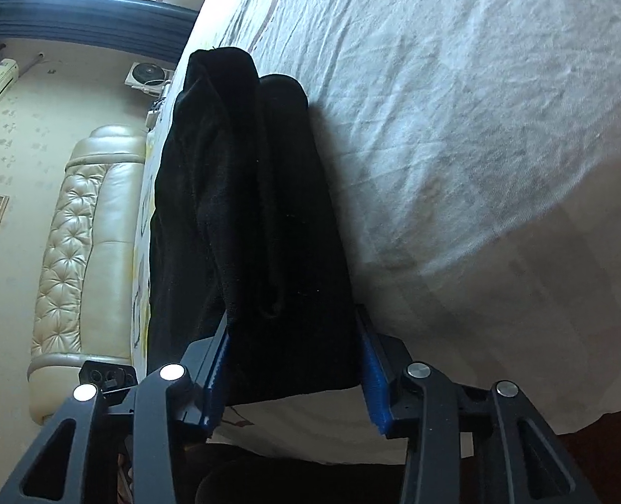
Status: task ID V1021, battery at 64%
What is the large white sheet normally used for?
Covering a bed
Depth estimate for the padded cream headboard at (x=79, y=242), please. I need it in inches. Reply in plain English.
51.0 inches from the camera.
How far away does the spot at pixel (x=68, y=386) sit from the point where this was shot? I need it in inches. Reply in plain English.
Estimated at 36.2 inches.
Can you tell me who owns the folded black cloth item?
I can't tell from the photo
How far away does the pants at (x=253, y=222) sit from the point where this was shot? I need it in inches. Reply in plain English.
Close to 4.6 inches.
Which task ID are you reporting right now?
V1021
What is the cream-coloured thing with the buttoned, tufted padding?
A padded headboard
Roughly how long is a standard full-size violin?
A full-size violin is about 60 centimetres long.
What is the distance between the camera and the spot at pixel (x=436, y=86)? I need it in inches. Reply in plain English.
About 3.5 inches.
